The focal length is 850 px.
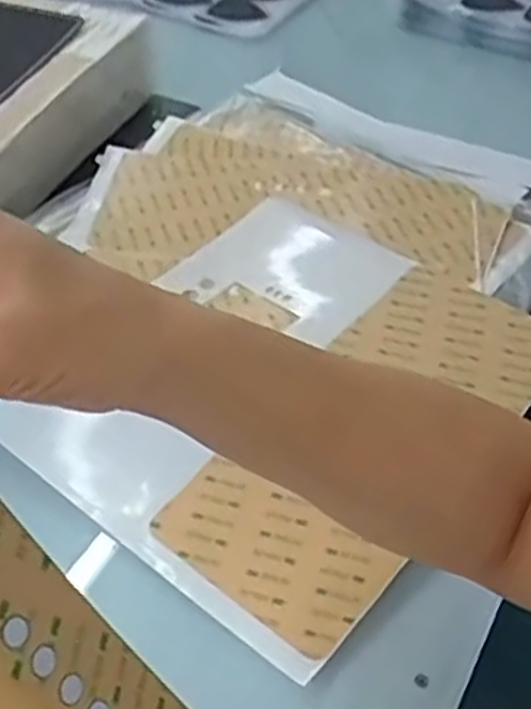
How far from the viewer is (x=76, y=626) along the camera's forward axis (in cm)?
32.0

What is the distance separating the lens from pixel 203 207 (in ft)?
2.240

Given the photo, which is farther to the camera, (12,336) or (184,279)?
(184,279)

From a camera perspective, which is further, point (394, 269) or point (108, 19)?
point (108, 19)

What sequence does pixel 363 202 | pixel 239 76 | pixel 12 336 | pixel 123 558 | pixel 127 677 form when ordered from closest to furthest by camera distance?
pixel 12 336 < pixel 127 677 < pixel 123 558 < pixel 363 202 < pixel 239 76

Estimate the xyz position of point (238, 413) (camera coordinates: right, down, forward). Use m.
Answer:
(-0.010, 0.023, 0.325)

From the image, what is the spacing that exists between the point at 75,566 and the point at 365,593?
6.82 inches

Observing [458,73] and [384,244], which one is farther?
[458,73]

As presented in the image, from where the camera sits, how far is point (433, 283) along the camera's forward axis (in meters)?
0.615

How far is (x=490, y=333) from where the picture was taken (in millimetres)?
579

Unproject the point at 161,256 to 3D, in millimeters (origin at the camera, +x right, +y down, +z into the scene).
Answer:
(-77, -72, 637)

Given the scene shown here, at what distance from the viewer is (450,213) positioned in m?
0.679

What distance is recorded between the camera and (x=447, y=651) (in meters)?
0.437

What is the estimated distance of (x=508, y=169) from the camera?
751 mm

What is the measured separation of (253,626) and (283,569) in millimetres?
37

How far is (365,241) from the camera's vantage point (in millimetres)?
640

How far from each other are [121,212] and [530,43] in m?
0.503

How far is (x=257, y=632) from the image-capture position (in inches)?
17.73

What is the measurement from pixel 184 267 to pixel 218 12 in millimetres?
491

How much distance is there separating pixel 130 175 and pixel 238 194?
90mm

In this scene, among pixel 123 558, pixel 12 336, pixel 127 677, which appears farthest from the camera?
pixel 123 558

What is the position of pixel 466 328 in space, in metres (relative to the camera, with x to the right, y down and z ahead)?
(0.138, -0.017, 0.582)

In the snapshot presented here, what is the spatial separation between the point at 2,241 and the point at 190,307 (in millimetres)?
69
